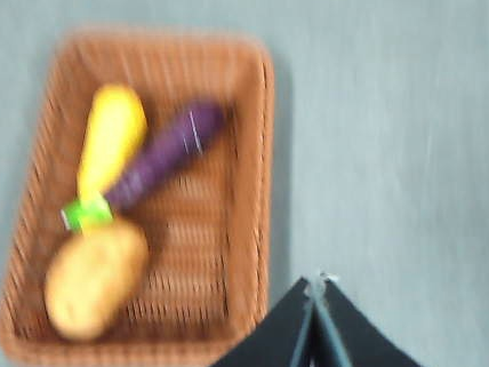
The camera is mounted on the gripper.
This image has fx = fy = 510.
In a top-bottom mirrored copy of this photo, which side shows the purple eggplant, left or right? left
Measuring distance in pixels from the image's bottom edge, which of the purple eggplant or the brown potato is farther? the purple eggplant
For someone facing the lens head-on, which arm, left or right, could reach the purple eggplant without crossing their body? right
